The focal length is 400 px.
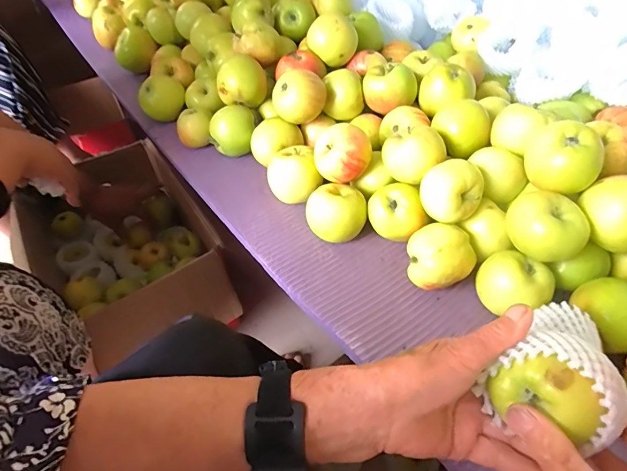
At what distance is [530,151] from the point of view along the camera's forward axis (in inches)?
15.06

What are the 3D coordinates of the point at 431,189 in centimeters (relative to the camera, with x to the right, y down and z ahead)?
(11.5, -4.5, 39.2)

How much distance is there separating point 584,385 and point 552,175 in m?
0.206

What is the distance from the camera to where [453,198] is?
0.374 meters

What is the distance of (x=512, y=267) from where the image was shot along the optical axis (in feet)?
1.204

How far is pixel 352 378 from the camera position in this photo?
24.5 cm

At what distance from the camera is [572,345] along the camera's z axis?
9.29 inches

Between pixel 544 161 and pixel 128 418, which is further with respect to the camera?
pixel 544 161

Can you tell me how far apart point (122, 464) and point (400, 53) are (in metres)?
0.572

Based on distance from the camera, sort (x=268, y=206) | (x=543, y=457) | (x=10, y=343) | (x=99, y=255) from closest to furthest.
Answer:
1. (x=543, y=457)
2. (x=10, y=343)
3. (x=268, y=206)
4. (x=99, y=255)

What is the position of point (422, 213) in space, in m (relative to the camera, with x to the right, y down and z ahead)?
(0.111, -0.022, 0.408)

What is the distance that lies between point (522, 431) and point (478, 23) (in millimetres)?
579

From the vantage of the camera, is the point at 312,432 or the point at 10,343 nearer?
the point at 312,432

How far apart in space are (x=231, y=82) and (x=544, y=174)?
379 millimetres

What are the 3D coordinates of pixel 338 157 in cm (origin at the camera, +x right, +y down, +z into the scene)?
(2.7, -8.4, 43.0)

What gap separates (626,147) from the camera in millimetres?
380

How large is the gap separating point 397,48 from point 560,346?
1.571 ft

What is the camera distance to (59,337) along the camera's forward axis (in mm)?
444

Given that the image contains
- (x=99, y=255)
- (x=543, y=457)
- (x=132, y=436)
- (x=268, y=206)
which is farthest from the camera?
(x=99, y=255)

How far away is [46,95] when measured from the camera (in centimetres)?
104.1

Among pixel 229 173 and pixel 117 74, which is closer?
pixel 229 173

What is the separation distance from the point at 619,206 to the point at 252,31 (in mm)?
463

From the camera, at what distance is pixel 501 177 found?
1.336 feet
